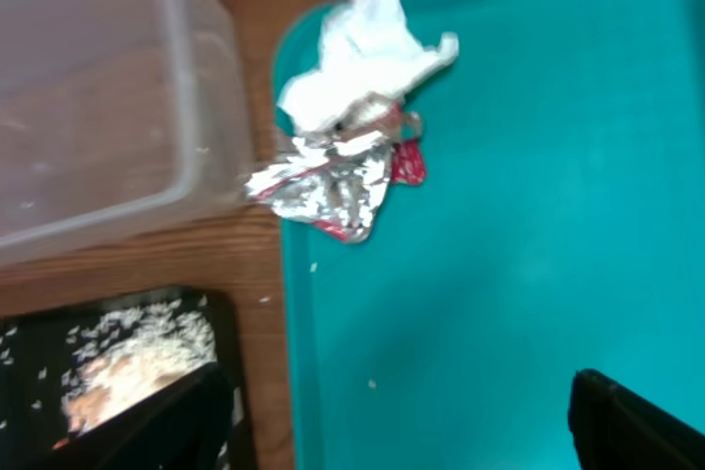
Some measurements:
How much space is there between your fingertips and the teal plastic tray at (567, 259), in centimeters? Just the number. 21.2
